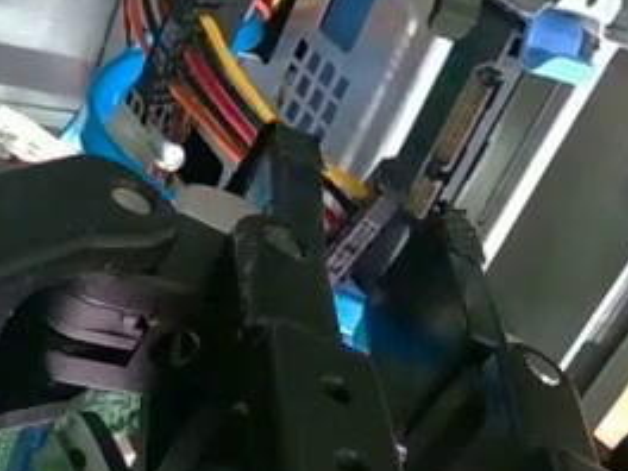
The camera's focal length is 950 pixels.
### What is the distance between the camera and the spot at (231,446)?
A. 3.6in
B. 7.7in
A.

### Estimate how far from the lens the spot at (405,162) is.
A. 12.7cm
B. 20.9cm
B.

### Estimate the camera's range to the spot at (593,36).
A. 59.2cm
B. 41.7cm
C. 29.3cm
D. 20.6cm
D.

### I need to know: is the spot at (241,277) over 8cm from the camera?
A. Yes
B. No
A.

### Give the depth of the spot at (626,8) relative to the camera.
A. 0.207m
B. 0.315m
A.

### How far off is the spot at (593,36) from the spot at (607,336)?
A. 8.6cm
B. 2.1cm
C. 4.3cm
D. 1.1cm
A.

